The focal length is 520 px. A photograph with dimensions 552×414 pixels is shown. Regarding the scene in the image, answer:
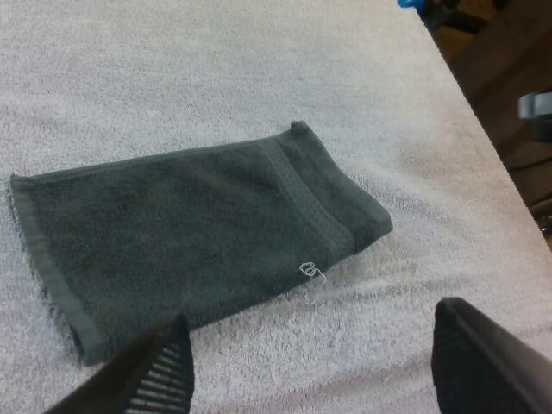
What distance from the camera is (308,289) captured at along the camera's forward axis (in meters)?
0.364

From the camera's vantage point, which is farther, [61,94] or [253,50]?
[253,50]

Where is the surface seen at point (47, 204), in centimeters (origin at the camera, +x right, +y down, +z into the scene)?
(-14.0, -0.7, 31.1)

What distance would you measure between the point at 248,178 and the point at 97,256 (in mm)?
124

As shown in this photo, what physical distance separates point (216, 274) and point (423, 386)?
16.9cm

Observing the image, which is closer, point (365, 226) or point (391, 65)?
point (365, 226)

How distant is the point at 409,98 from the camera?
0.555 meters

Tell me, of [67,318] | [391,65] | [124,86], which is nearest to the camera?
[67,318]

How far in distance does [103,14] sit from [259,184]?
0.177m

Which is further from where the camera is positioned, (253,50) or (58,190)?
(253,50)

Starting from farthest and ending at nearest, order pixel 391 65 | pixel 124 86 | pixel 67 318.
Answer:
1. pixel 391 65
2. pixel 124 86
3. pixel 67 318

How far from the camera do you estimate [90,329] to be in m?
0.281

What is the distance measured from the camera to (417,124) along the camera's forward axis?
0.537m

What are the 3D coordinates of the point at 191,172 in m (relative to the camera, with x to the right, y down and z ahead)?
(-0.064, -0.030, 0.359)

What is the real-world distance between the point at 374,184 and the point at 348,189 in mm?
42

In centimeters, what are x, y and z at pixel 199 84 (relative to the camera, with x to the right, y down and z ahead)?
(-6.8, -10.3, 41.2)

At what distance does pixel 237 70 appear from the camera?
44.4 centimetres

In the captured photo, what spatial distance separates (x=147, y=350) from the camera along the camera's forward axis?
0.089 m

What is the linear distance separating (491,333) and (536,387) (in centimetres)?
1.3

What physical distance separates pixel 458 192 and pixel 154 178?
30.7 centimetres

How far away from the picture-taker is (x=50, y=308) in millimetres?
285

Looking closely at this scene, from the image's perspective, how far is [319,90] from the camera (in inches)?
19.14

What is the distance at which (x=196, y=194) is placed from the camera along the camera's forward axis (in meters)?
0.351
